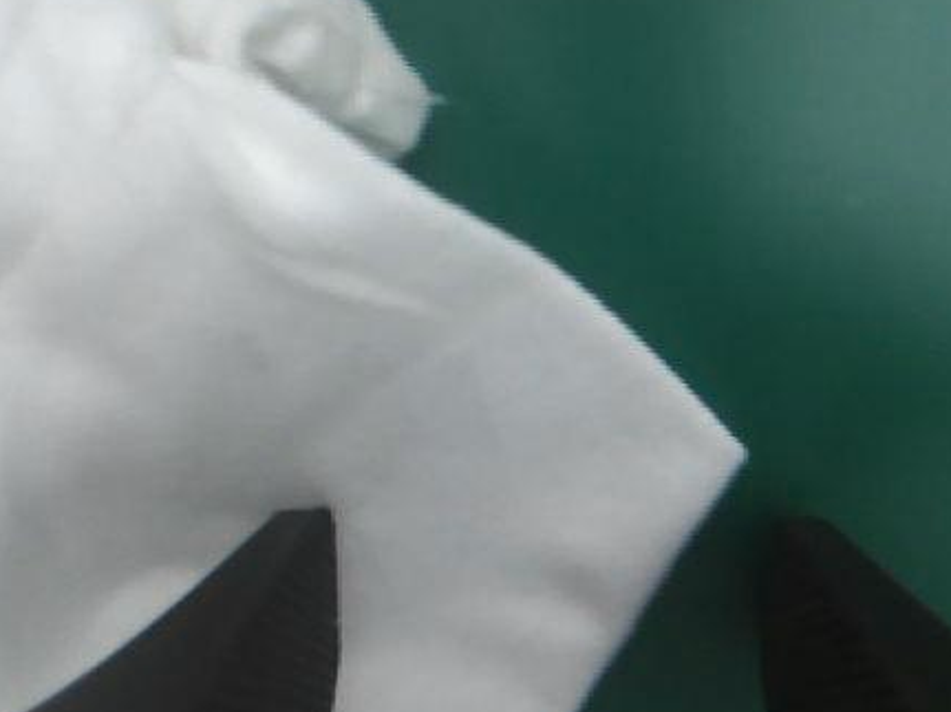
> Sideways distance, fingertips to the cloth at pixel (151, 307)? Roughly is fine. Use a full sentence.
To line the gripper up with the cloth at pixel (151, 307), it needs to move 4 centimeters to the left.
